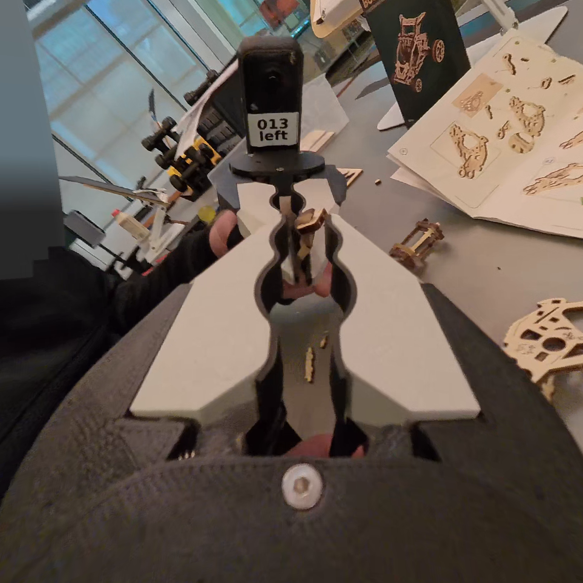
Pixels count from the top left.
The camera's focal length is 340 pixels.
The point at (473, 385) is how far from the camera?
A: 7 cm B: 11 cm
A

Estimate the camera's range to the point at (241, 226).
A: 42 cm B: 89 cm C: 20 cm D: 9 cm
C

What's the distance from my viewpoint to the point at (308, 362)?
A: 44 cm B: 29 cm
B

How far back from the point at (398, 383) is the point at (206, 252) along the optical axis?
A: 25 cm B: 37 cm C: 54 cm D: 79 cm
A

From the camera's point of view, which is nearer: the point at (16, 323) or the point at (208, 24)?
A: the point at (208, 24) B: the point at (16, 323)
B

how far away is the point at (206, 252) from the point at (308, 362)
A: 39 cm B: 14 cm C: 8 cm D: 23 cm
B

